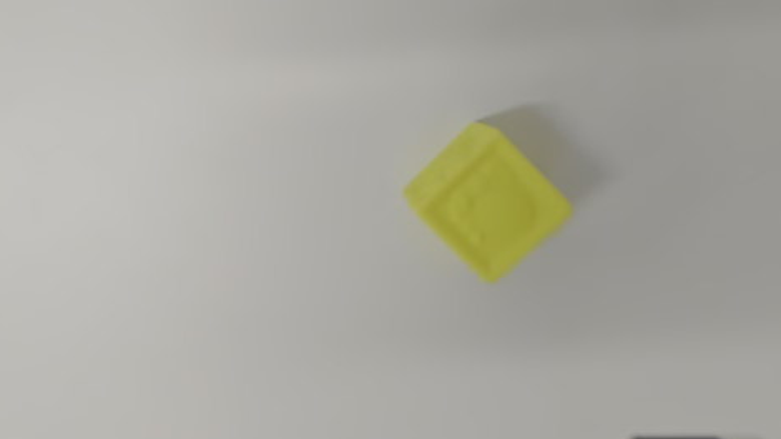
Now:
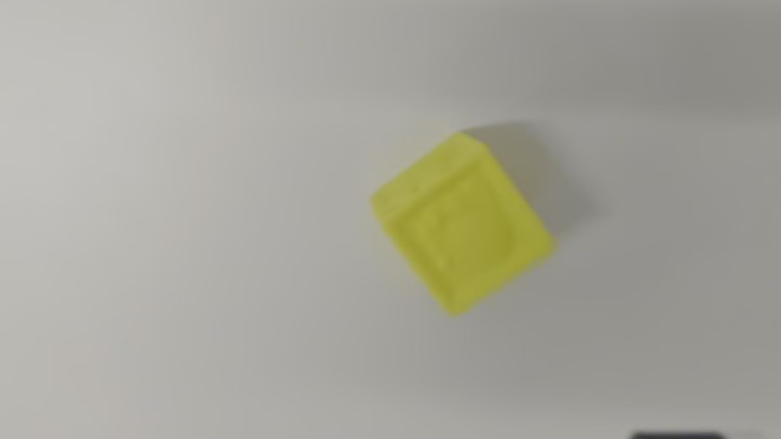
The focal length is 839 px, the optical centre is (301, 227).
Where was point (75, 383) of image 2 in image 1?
[163, 386]
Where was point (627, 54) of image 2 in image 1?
[616, 33]
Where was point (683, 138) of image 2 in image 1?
[677, 101]
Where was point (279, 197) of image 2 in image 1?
[323, 199]
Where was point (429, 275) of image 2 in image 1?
[465, 250]
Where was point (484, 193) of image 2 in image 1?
[504, 172]
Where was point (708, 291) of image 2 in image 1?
[719, 235]
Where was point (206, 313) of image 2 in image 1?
[271, 310]
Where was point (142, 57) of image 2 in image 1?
[188, 93]
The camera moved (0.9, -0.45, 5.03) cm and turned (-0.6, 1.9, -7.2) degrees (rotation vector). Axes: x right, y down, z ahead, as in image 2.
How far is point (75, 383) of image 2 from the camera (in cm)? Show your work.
Match in image 1: (163, 386)
Lens distortion: small
Without the rotation = (163, 386) rotated by (0.6, -1.9, 7.2) degrees = (116, 358)
Shift in x = 116 − 75 = 41 px
Pixels from centre = 116 − 301 = -185 px
Depth = (focal length × move right − pixels from centre × move ahead) ÷ shift = (839 × 0.9 − (-185) × 5.03) ÷ 41 = (755.1 − (-930.55)) ÷ 41 = 1685.65 ÷ 41 = 41.1 cm
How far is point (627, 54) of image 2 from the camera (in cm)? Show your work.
Match in image 1: (616, 33)
Lens distortion: small
Without the rotation = (616, 33) rotated by (0.6, -1.9, 7.2) degrees = (607, 65)
Shift in x = 607 − 627 = -20 px
Pixels from centre = 607 − 301 = 306 px
Depth = (focal length × move right − pixels from centre × move ahead) ÷ shift = (839 × 0.9 − 306 × 5.03) ÷ (-20) = (755.1 − 1539.18) ÷ (-20) = -784.08 ÷ (-20) = 39.2 cm
